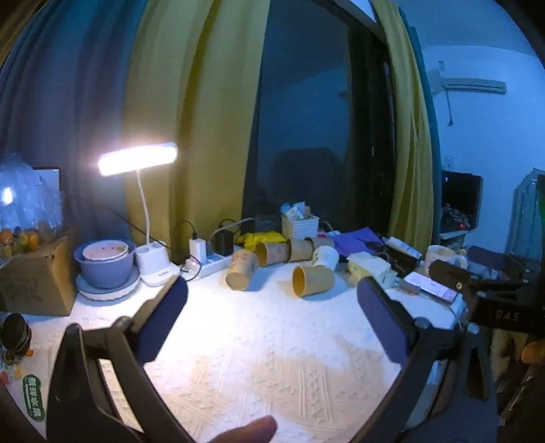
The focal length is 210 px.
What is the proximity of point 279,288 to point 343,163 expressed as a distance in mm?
880

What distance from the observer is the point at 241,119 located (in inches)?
20.47

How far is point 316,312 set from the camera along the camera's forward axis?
1.230 ft

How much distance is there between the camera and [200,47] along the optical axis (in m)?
0.394

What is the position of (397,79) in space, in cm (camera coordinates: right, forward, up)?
(74.6, 84.4, 83.0)

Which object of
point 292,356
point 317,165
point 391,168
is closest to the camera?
point 292,356

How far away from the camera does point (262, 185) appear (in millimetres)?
734

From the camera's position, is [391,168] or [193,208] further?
[391,168]

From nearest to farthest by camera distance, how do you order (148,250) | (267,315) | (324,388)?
1. (324,388)
2. (267,315)
3. (148,250)

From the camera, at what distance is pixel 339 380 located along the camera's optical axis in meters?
0.212

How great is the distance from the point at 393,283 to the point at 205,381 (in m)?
0.451

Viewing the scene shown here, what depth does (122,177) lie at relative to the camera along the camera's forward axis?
0.391m

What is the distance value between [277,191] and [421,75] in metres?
1.305

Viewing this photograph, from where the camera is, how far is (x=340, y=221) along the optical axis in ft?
3.902

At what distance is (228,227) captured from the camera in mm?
563

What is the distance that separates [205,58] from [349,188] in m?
1.048

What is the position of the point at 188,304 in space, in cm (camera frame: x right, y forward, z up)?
(-16.6, 37.6, -17.1)

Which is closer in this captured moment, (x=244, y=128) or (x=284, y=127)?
(x=244, y=128)

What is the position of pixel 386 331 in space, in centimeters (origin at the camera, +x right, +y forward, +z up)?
(5.3, 7.4, -5.0)

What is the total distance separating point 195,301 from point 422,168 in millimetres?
1274

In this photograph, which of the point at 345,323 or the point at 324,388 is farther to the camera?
the point at 345,323

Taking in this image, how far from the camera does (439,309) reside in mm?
319

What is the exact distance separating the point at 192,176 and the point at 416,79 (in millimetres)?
1437
